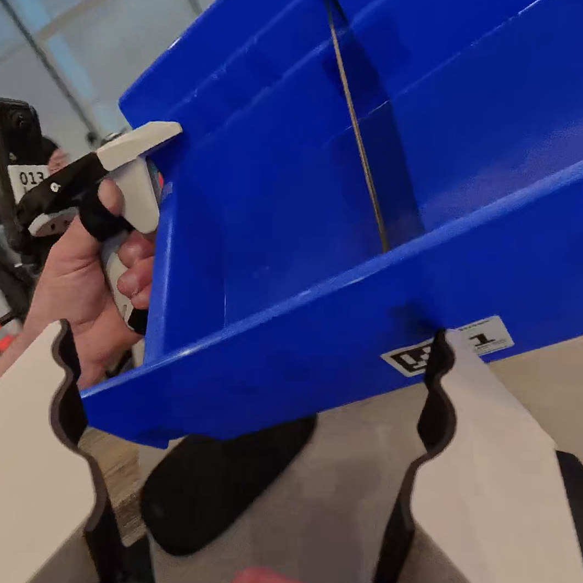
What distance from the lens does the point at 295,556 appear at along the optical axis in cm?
28.7

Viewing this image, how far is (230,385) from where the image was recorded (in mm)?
159

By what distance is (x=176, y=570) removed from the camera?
0.319 metres

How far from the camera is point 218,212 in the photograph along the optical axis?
0.329 m

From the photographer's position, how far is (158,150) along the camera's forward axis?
30.9 centimetres

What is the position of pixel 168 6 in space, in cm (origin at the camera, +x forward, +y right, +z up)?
(474.7, -124.2, 269.8)

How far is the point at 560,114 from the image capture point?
0.219 metres

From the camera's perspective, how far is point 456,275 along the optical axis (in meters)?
0.117

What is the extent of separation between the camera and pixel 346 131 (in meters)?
0.302

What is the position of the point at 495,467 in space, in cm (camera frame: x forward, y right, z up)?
(8.0, 3.7, -3.3)

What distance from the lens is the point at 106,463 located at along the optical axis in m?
1.885
